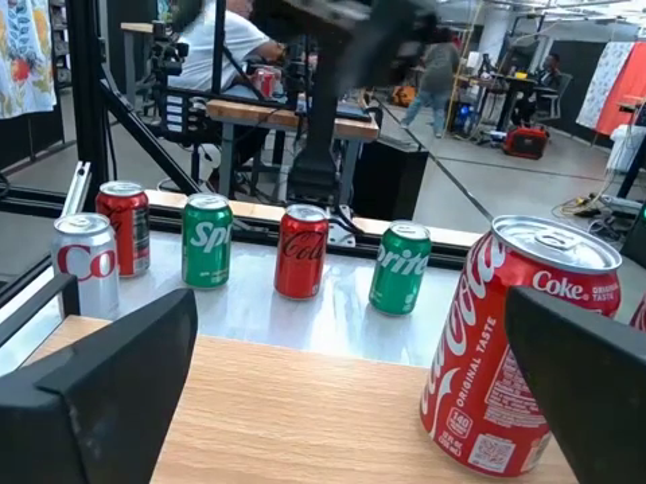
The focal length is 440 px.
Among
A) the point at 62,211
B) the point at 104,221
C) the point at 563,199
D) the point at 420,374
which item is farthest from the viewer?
the point at 563,199

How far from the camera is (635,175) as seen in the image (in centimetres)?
403.1

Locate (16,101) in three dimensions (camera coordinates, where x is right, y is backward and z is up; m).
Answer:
(-1.990, -2.750, 0.914)

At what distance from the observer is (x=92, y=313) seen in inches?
18.81

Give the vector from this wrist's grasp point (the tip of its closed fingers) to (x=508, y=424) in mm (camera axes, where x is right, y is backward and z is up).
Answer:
(77, -92, -66)

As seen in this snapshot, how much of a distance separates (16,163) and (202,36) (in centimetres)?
180.8

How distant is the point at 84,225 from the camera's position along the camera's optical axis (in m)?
0.452

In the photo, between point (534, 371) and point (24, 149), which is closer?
point (534, 371)

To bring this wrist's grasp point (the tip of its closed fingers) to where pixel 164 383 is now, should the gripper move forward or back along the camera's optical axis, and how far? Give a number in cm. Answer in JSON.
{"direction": "back", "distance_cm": 2.2}

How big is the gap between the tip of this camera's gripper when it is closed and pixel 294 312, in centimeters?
48.3

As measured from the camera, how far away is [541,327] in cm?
9.4

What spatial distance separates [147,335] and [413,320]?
556mm

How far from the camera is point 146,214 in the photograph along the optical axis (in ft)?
1.888

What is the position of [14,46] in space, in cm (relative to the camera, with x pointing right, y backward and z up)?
(-194.6, -266.2, 123.3)

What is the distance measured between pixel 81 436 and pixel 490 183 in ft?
15.017

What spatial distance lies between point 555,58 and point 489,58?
786 mm

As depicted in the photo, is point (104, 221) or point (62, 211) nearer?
point (104, 221)

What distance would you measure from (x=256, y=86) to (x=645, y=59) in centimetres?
457.8

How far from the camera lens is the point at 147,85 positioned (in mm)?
2125

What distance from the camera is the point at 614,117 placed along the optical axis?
4981 mm

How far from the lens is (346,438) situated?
0.761 ft

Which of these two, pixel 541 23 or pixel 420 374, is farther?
pixel 541 23

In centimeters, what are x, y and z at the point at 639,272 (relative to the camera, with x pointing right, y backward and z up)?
(230.9, -321.9, -22.1)

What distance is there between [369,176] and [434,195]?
935mm

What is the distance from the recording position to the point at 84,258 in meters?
0.443

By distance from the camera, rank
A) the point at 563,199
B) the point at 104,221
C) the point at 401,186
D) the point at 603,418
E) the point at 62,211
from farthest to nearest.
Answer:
the point at 563,199
the point at 401,186
the point at 62,211
the point at 104,221
the point at 603,418

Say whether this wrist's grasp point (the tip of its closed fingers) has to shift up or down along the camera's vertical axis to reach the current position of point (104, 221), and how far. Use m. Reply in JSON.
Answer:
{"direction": "up", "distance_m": 0.041}
